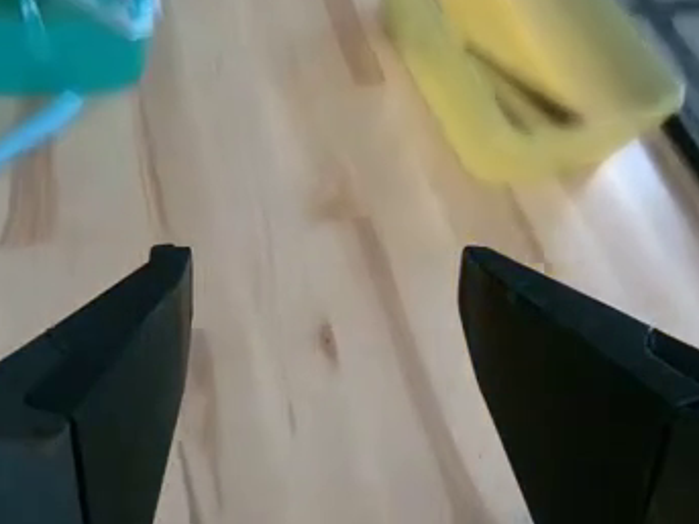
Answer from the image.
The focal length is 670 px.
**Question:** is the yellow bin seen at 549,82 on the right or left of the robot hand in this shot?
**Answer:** Right.

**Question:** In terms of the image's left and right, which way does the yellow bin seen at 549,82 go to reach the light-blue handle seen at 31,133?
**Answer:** Left.

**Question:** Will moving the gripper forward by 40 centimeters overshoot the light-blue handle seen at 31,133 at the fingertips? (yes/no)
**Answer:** Yes.

